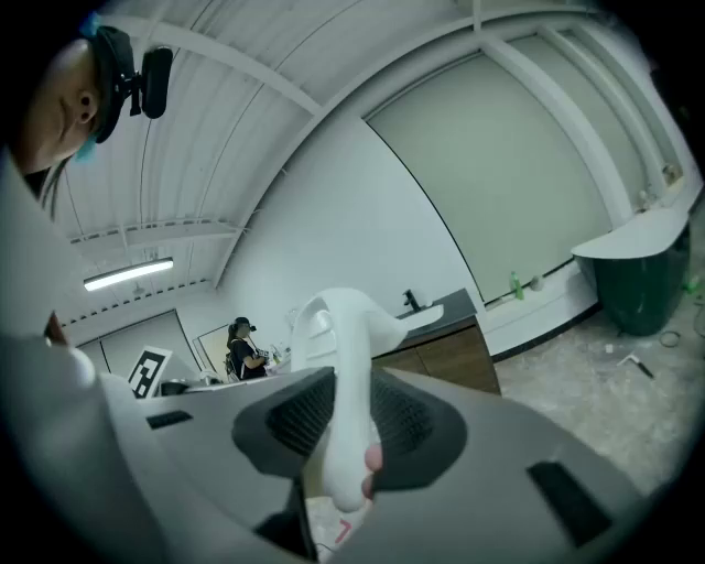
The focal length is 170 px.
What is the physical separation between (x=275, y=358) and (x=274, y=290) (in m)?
0.911

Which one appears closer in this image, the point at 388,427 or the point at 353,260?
the point at 388,427

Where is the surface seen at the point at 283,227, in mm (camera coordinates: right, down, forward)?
(-806, -647, 1796)

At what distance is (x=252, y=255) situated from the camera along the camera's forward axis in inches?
87.02

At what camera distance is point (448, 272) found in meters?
1.121

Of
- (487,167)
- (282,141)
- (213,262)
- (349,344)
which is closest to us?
(349,344)

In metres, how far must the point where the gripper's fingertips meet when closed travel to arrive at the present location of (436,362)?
0.984

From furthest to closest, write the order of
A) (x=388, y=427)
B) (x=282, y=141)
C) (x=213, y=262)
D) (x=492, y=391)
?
(x=213, y=262), (x=282, y=141), (x=492, y=391), (x=388, y=427)

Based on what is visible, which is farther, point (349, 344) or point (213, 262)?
point (213, 262)

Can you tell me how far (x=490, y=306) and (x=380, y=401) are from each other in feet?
5.054

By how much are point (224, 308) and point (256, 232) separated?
1.999 metres

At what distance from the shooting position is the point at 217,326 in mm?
2651

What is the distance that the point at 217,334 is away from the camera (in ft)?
8.421

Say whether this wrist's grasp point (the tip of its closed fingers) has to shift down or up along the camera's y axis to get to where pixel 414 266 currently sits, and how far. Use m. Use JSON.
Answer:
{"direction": "up", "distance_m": 0.184}

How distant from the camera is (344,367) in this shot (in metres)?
0.106

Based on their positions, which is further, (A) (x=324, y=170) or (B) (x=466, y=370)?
(A) (x=324, y=170)

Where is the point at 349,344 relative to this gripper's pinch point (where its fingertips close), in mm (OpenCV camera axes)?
(5, -10, 6)

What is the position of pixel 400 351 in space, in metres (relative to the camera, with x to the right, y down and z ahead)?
(0.289, 0.421, 0.948)

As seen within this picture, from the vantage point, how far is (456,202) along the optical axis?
1102 mm

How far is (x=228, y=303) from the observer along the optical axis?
3027 mm

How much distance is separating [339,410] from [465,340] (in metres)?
0.918

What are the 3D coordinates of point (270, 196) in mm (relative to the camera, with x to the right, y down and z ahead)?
(-1021, -1070, 1797)

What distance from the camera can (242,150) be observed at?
1214 millimetres

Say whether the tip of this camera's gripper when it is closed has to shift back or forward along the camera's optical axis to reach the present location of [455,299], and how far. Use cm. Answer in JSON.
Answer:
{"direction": "forward", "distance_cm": 88.9}

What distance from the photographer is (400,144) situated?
117.8 cm

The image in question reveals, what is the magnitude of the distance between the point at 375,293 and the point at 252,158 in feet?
6.233

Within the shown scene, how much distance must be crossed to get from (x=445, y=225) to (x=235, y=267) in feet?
10.298
